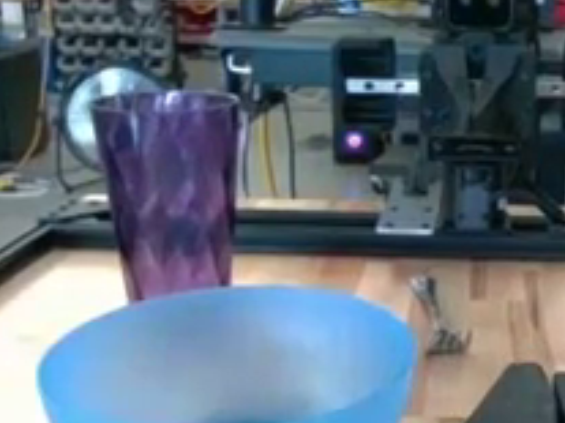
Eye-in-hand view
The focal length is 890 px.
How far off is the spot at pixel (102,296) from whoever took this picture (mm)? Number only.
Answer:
557
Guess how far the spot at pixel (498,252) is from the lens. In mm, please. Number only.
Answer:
599
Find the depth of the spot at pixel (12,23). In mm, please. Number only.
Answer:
4236
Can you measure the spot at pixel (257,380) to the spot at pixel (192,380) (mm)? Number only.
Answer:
30
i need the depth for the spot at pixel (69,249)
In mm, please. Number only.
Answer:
645
